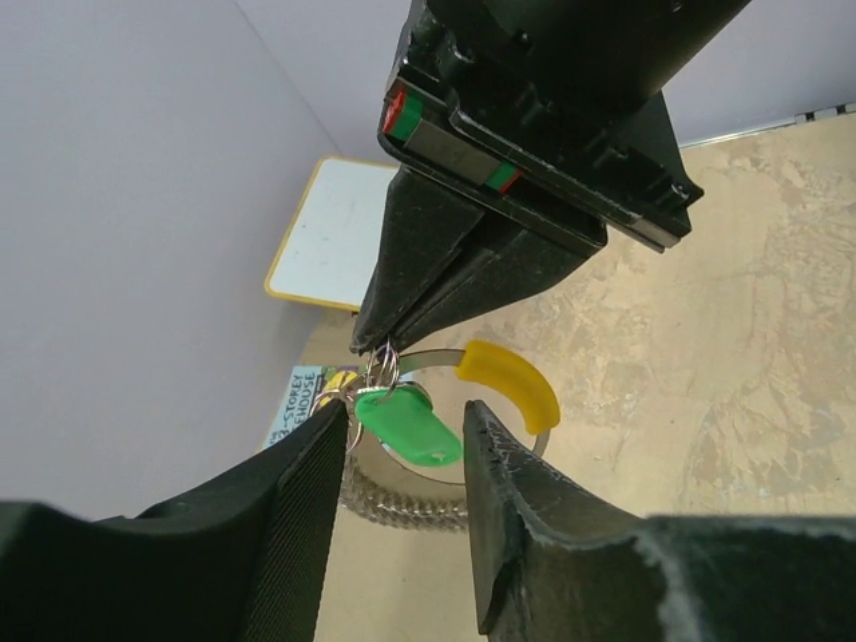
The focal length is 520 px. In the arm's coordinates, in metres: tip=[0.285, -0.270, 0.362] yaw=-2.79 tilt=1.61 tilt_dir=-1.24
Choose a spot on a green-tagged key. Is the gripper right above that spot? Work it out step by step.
Green-tagged key: at (399, 417)
Going straight down, the gripper lands at: (446, 453)
Offset right in the picture ≈ -0.009 m
Offset up in the picture ≈ 0.008 m
Picture right, in the arm's axes = (cos(yaw), sin(yaw)) = (cos(-2.79), sin(-2.79)) = (-0.939, -0.344)
Picture up, in the arm's axes = (-sin(yaw), cos(yaw)) = (0.344, -0.939)
Move = offset right × picture right + offset up × picture up = -0.009 × (-0.939, -0.344) + 0.008 × (0.344, -0.939) = (0.011, -0.004) m
New position = tip + move = (0.285, -0.270) + (0.011, -0.004) = (0.296, -0.274) m
Distance to move = √(0.011² + (-0.004)²) = 0.012 m
Lined up (within 0.02 m)? 0.012 < 0.02, so yes
